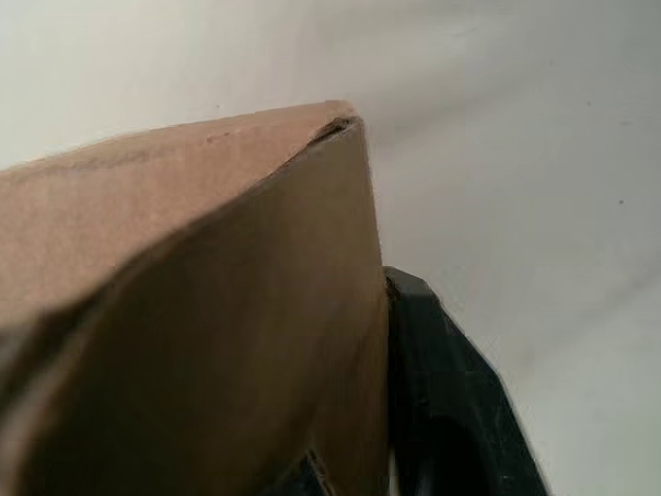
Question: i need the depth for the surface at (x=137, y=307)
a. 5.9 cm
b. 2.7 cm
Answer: a

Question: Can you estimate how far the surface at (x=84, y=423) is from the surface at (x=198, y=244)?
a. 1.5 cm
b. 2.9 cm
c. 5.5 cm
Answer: b

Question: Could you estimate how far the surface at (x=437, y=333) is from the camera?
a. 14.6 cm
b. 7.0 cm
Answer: b

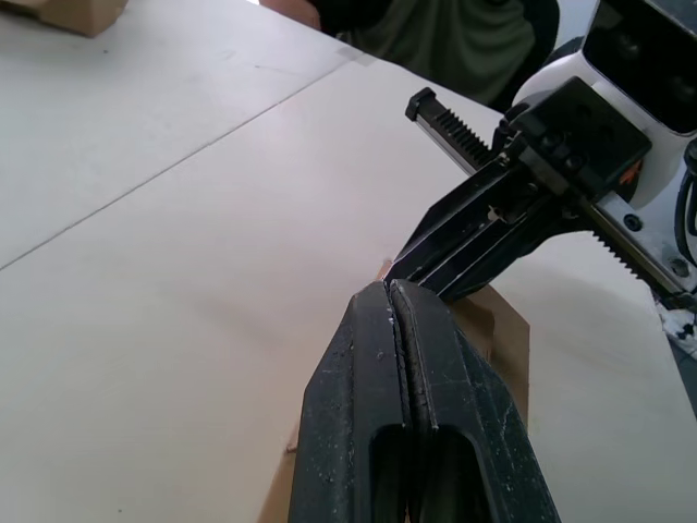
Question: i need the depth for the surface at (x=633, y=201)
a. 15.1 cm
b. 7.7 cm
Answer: a

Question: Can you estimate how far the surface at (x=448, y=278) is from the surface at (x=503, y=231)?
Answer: 2.5 cm

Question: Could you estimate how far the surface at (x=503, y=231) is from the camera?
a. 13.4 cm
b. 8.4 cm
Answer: a

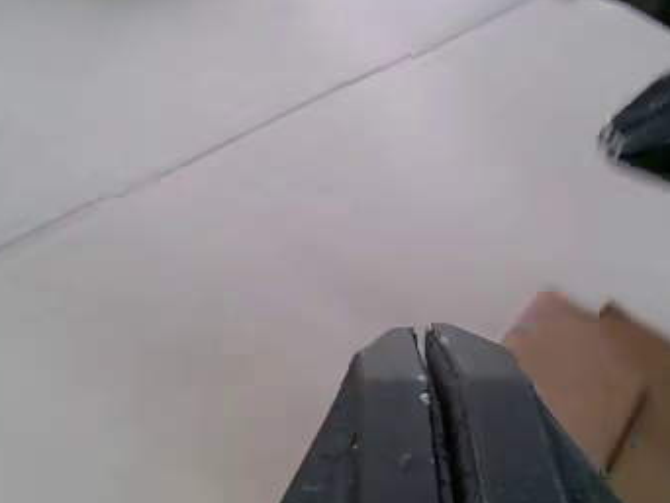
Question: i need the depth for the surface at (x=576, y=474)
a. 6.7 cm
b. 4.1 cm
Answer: a

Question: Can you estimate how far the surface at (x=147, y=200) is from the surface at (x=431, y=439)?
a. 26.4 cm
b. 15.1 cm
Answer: a

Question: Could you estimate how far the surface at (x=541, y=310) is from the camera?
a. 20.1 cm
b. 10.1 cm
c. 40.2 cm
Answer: a

